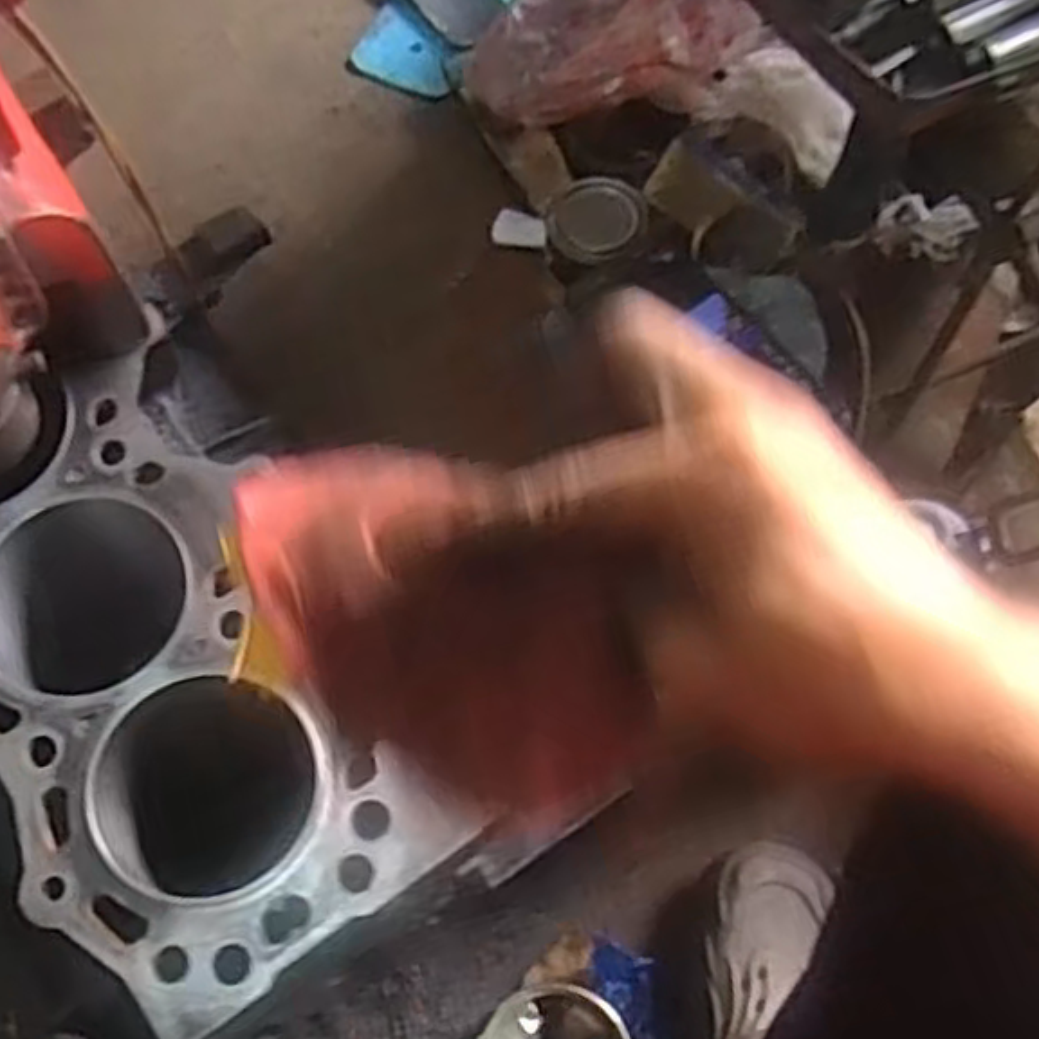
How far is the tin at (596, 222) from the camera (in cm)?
80.5
